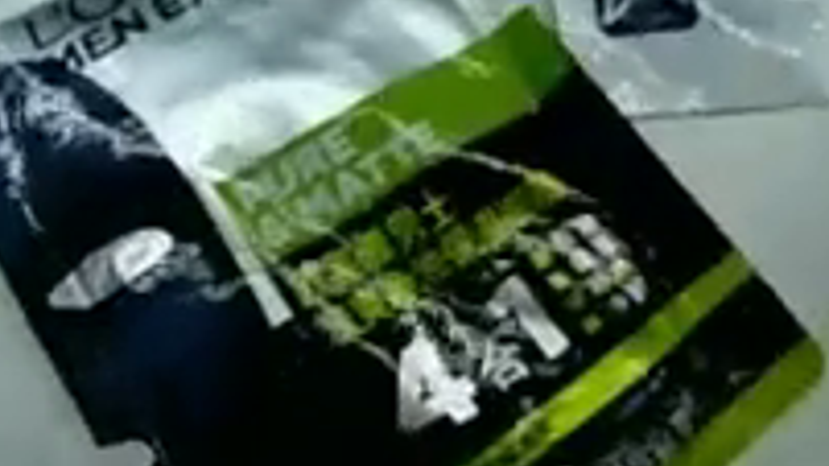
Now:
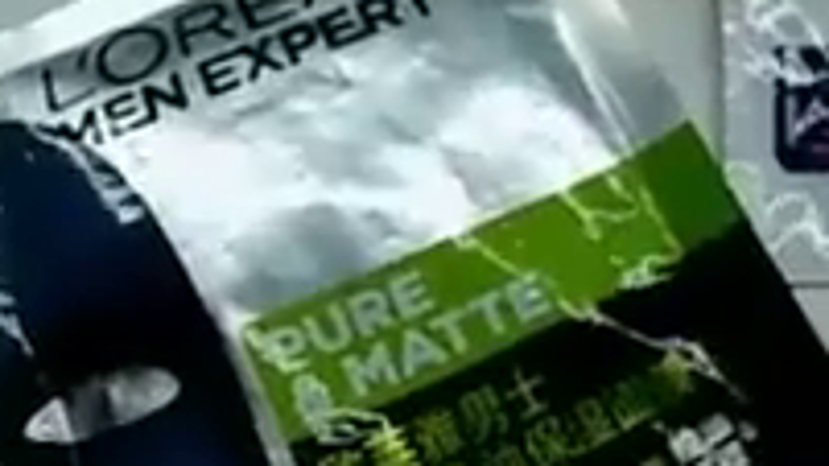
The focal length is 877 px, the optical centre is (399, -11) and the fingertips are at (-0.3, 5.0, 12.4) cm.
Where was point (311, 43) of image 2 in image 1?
out of view
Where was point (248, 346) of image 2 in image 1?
[221, 198]
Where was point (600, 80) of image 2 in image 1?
out of view
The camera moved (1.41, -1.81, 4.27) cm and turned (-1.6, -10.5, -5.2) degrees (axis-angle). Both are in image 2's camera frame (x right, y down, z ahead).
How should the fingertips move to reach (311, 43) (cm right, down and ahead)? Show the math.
Match in image 1: out of view, so can't triangulate
Estimated depth ≈ 14.0 cm
Right of the camera = (x - centre x) × depth / focal length = (311 - 399) × 14.0 / 877 = -1.4 cm
Down from the camera = (y - centre y) × depth / focal length = (43 - (-11)) × 14.0 / 877 = 0.9 cm
From the fingertips = (right, down, depth) - fingertips = (-1.4, 0.9, 14.0) - (-0.3, 5.0, 12.4) = (-1.1, -4.1, 1.6) cm
Between the fingers? no
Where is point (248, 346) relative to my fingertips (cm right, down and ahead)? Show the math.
Match in image 1: (221, 198)
Lens distortion: too large to triangulate
Estimated depth ≈ 11.4 cm
Right of the camera ≈ -2.1 cm
Down from the camera ≈ 5.0 cm
From the fingertips = (right, down, depth) - fingertips = (-2.1, 5.0, 11.4) - (-0.3, 5.0, 12.4) = (-1.8, 0.0, -1.0) cm
Between the fingers? yes
